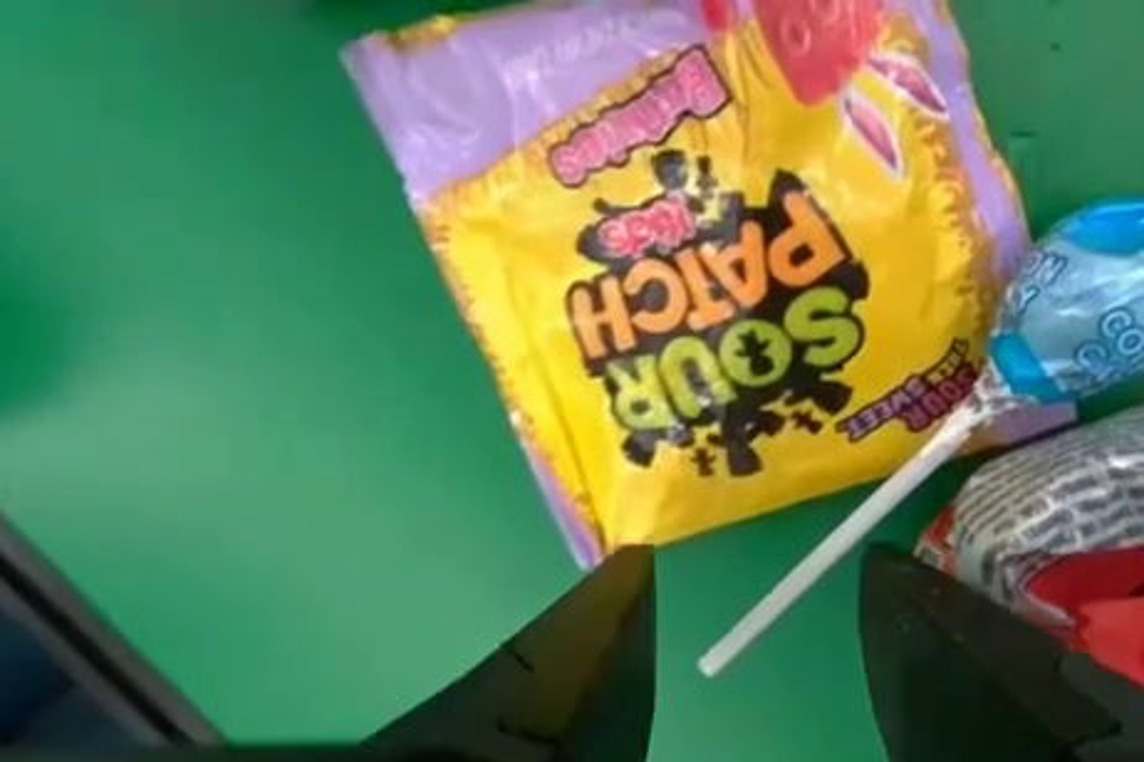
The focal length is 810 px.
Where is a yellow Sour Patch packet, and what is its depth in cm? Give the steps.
Pixel: (711, 196)
Opposite edges: (461, 306), (989, 145)
Apparent size = √((989 − 461)² + (306 − 145)²) = 552 px
Physical size ≈ 7.3 cm
Depth = focal length × physical size ÷ apparent size = 810 × 7.3 ÷ 552 = 10.7 cm
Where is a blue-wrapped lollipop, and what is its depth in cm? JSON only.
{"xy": [1108, 298], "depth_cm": 9.0}
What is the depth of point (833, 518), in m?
0.120
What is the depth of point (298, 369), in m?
0.136
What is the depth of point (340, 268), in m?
0.128
